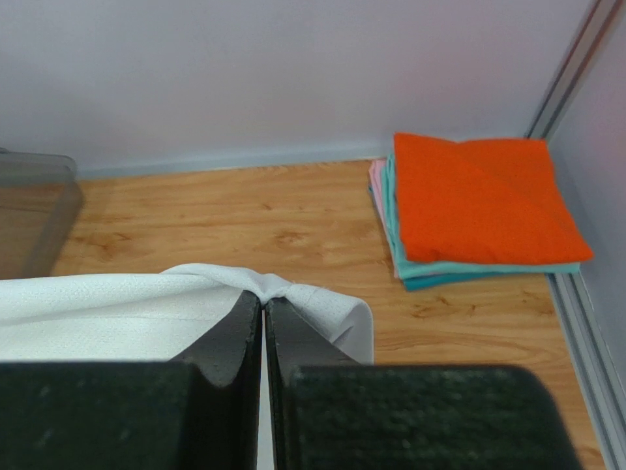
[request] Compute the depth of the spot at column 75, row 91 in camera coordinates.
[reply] Roughly 0.616 m.
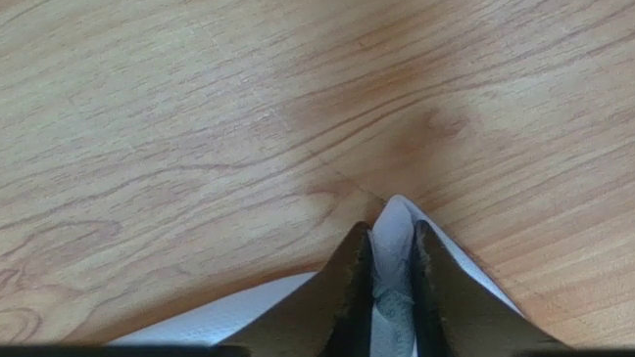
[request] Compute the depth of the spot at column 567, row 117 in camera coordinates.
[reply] Roughly 0.133 m.
